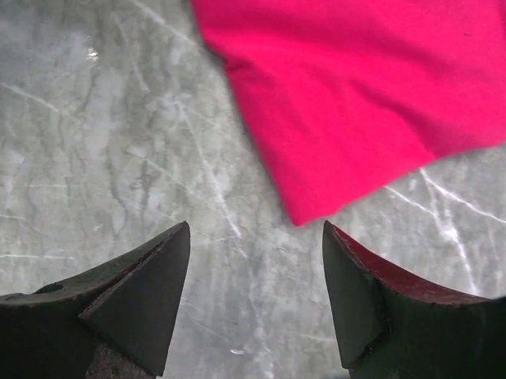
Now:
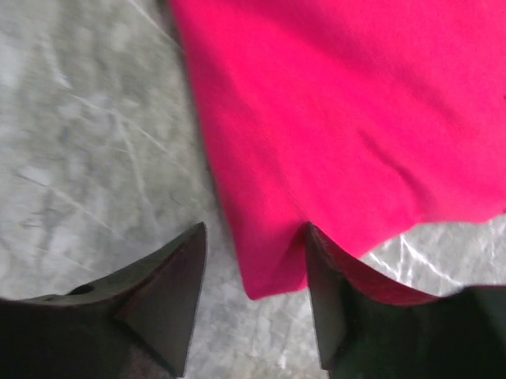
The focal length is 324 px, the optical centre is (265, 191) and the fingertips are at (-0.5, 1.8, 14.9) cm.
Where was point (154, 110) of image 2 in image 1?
[202, 97]
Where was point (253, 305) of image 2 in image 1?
[303, 248]
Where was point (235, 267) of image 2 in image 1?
[281, 212]
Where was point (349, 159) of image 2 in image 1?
[353, 108]
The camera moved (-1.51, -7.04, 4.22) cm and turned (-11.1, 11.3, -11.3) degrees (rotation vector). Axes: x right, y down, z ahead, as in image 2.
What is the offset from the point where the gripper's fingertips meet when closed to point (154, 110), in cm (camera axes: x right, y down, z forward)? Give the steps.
Match in image 1: (202, 97)
Lens distortion: small
Corrected for the turn = (202, 97) rotated by (11.1, -11.3, 11.3) degrees = (153, -3)
Disparity in y = -3 − 110 = -113 px
Pixels from centre = -3 − 191 = -194 px
Depth = (focal length × move down − pixels from centre × move ahead) ÷ disparity = (324 × (-7.04) − (-194) × 4.22) ÷ (-113) = (-2280.96 − (-818.68)) ÷ (-113) = -1462.28 ÷ (-113) = 12.9 cm
Right of the camera = (x − centre x) × depth ÷ focal length = (154 − 265) × 12.9 ÷ 324 = -4.4 cm
Down from the camera = (y − centre y) × depth ÷ focal length = (110 − 191) × 12.9 ÷ 324 = -3.2 cm
Offset = (right, down, depth) − fingertips = (-4.4, -3.2, 12.9) − (-0.5, 1.8, 14.9) = (-3.9, -5.0, -2.0) cm
Is that point where the fingertips would close? no
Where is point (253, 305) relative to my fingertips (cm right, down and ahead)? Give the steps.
Match in image 1: (303, 248)
Lens distortion: small
Corrected for the turn = (303, 248) rotated by (11.1, -11.3, 11.3) degrees = (233, 185)
Disparity in y = 185 − 305 = -120 px
Pixels from centre = 185 − 191 = -6 px
Depth = (focal length × move down − pixels from centre × move ahead) ÷ disparity = (324 × (-7.04) − (-6) × 4.22) ÷ (-120) = (-2280.96 − (-25.32)) ÷ (-120) = -2255.64 ÷ (-120) = 18.8 cm
Right of the camera = (x − centre x) × depth ÷ focal length = (253 − 265) × 18.8 ÷ 324 = -0.7 cm
Down from the camera = (y − centre y) × depth ÷ focal length = (305 − 191) × 18.8 ÷ 324 = 6.6 cm
Offset = (right, down, depth) − fingertips = (-0.7, 6.6, 18.8) − (-0.5, 1.8, 14.9) = (-0.2, 4.8, 3.9) cm
Is that point where the fingertips would close? no
